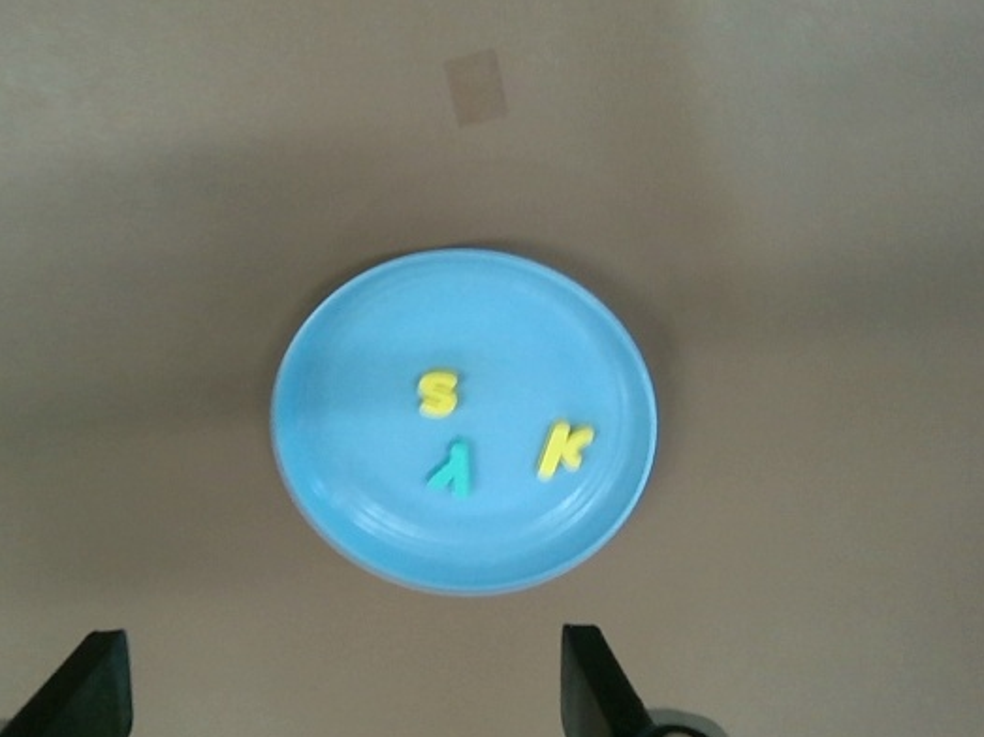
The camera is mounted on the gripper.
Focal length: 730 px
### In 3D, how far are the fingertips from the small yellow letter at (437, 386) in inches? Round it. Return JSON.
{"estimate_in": 9}

